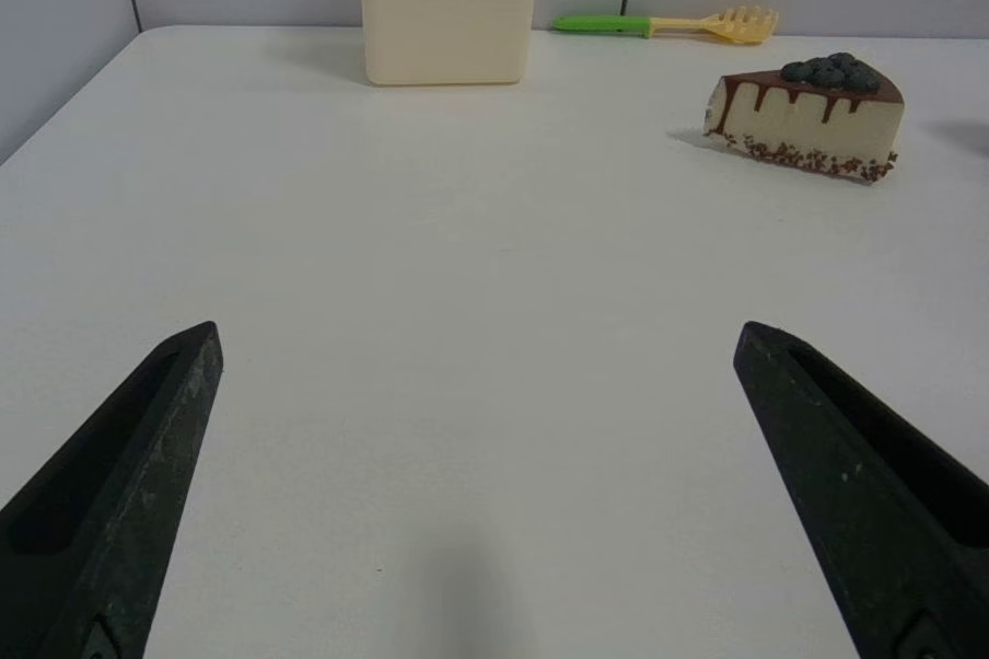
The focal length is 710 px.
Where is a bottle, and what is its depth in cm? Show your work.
Location: (446, 8)
Endpoints: (363, 22), (531, 22)
Size in the image = 531 - 363 = 168 px
Actual size ~ 10.8 cm
Distance = focal length * actual size / size in the image = 710 * 10.8 / 168 = 45.6 cm
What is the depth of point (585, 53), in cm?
53.2
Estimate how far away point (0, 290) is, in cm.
30.1
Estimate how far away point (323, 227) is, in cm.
34.0
